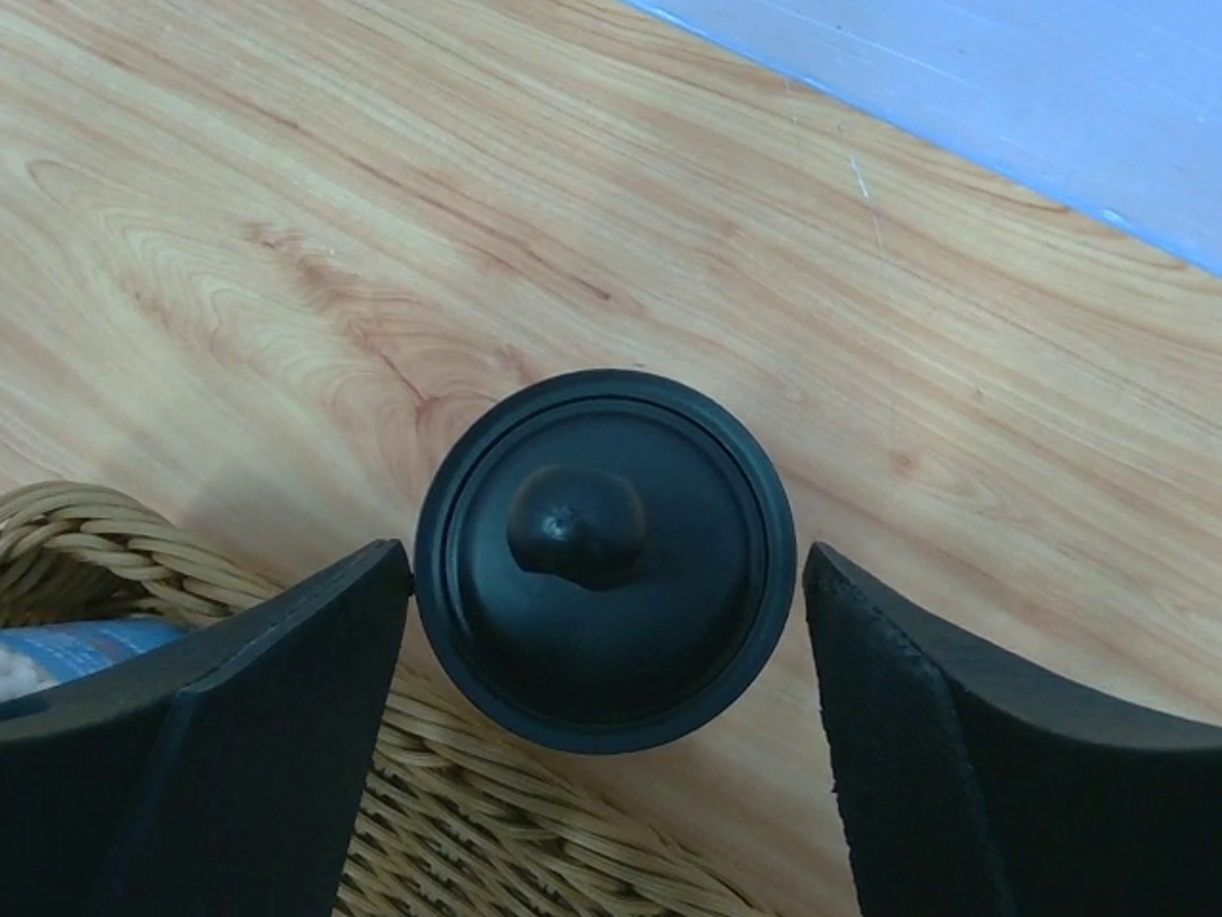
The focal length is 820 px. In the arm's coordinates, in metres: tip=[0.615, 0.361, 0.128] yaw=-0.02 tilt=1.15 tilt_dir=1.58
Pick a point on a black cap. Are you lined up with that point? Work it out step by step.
Black cap: pixel (606, 526)
Spot straight below the gripper: (597, 561)
Offset right in the picture ≈ 0.006 m
Offset up in the picture ≈ -0.005 m (as if seen from straight overhead; perspective puts the point's pixel above the landing spot)
Picture right, in the arm's axes = (cos(yaw), sin(yaw)) = (cos(-0.02), sin(-0.02)) = (1.000, -0.020)
Picture up, in the arm's axes = (-sin(yaw), cos(yaw)) = (0.020, 1.000)
Move = offset right × picture right + offset up × picture up = 0.006 × (1.000, -0.020) + (-0.005) × (0.020, 1.000) = (0.006, -0.005) m
Target = tip + move = (0.615, 0.361) + (0.006, -0.005) = (0.621, 0.356) m
Distance to move = √(0.006² + (-0.005)²) = 0.008 m
Lined up (within 0.02 m)? 0.008 < 0.02, so yes
